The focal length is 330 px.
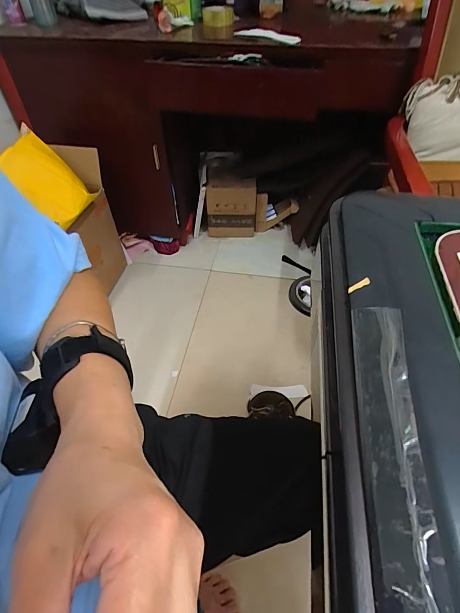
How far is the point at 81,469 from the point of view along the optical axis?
0.15m

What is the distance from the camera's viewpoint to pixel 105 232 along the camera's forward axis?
128.1 cm

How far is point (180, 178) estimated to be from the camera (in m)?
1.25

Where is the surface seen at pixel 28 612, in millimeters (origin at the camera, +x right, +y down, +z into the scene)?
(-71, 108, 117)

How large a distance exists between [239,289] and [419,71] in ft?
2.78

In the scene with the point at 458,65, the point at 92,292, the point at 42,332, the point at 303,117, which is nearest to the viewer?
the point at 42,332

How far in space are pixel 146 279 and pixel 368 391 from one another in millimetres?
1283

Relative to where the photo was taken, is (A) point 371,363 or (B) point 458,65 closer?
(A) point 371,363

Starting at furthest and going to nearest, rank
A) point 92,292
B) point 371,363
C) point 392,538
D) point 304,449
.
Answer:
point 304,449, point 92,292, point 371,363, point 392,538

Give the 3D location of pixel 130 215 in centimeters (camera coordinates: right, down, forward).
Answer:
(-40.8, -37.5, 137.0)

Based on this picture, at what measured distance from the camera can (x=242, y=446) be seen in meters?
0.50

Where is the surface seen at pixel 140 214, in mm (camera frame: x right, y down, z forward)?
(-364, -375, 1362)

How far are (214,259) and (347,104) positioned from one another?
705mm

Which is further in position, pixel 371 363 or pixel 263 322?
pixel 263 322

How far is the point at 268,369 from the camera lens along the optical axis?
1.08 meters

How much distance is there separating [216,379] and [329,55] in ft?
3.06

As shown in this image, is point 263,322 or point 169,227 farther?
point 169,227

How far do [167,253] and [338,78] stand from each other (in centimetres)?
88.4

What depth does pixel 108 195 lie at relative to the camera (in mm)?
1320

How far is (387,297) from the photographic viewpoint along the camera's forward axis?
26.3 centimetres

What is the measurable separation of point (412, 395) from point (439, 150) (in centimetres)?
90.7

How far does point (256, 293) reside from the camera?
52.07 inches

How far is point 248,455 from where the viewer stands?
492mm
